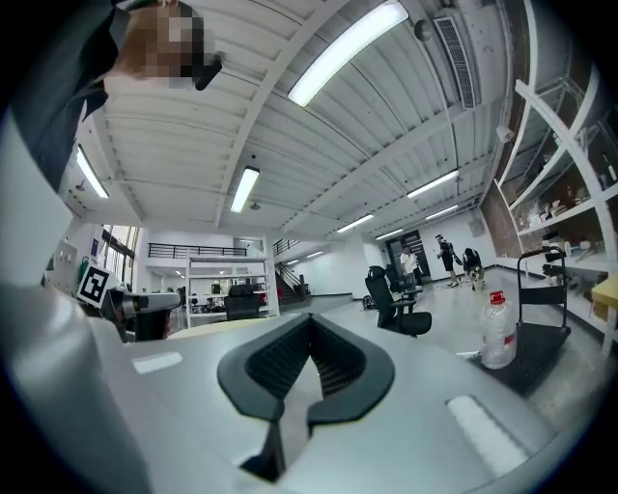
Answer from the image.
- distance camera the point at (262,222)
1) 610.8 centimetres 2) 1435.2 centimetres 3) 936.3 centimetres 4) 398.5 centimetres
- 4)
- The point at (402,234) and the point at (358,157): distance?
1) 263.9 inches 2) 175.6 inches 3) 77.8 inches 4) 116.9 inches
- 2)
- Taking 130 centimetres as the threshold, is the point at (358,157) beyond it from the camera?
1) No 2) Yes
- 2)
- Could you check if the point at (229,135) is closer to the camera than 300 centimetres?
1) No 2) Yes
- 2)
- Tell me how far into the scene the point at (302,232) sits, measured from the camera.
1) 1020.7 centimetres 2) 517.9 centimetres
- 2)
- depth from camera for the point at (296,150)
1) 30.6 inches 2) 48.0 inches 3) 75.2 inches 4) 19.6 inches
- 3)
